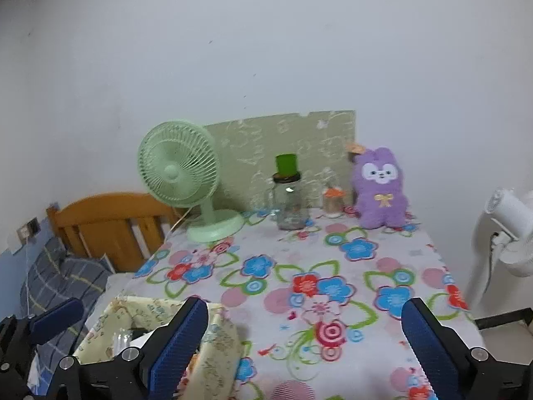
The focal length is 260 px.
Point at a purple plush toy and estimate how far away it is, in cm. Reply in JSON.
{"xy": [380, 205], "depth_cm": 59.5}
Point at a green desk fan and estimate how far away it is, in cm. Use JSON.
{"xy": [178, 162], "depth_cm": 49.5}
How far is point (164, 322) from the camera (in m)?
0.31
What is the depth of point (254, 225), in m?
0.70
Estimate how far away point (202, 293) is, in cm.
45.8
